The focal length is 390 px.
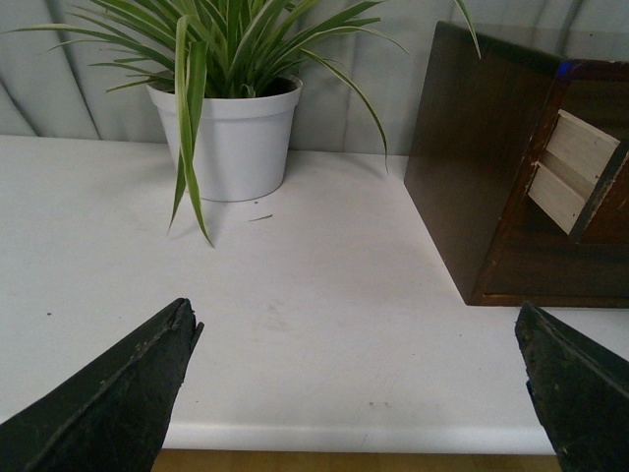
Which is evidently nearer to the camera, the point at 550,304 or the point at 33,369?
the point at 33,369

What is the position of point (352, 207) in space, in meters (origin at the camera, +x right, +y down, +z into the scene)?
(0.048, -0.042, 0.496)

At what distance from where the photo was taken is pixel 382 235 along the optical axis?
44.7cm

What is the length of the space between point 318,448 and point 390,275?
18.4cm

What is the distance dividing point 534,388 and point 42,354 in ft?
1.048

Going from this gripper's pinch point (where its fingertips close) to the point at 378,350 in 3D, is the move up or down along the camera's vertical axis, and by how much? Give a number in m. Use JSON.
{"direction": "down", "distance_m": 0.066}

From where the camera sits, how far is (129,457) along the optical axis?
7.3cm

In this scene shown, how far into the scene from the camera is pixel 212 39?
40.5 cm

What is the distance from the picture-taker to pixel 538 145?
268 millimetres

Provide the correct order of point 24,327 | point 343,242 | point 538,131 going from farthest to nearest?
point 343,242, point 24,327, point 538,131

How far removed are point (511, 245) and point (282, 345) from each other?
0.648 feet

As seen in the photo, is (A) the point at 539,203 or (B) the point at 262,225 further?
(B) the point at 262,225

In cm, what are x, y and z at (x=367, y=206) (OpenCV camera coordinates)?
(6.8, -4.4, 50.1)

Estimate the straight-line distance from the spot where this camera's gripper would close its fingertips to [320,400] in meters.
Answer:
0.188

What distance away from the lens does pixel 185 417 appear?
0.251 metres

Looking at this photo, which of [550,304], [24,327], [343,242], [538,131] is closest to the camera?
[538,131]

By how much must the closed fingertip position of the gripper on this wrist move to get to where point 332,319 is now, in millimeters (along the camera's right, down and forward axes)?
(5, 47, 230)

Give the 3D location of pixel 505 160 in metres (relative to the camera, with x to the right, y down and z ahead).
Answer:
(0.146, -0.062, 0.297)

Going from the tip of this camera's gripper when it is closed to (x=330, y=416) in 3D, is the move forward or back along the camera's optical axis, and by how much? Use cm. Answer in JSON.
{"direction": "forward", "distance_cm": 15.5}

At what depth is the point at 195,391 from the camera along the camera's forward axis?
26.6cm

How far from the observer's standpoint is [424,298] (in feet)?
1.179

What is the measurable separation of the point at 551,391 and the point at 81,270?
38.9 cm

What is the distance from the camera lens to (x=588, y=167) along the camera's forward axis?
9.21 inches

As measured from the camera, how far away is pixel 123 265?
375 mm

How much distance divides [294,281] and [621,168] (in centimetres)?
25.6

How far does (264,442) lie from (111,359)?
20.2 cm

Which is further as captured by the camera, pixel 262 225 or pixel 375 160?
pixel 375 160
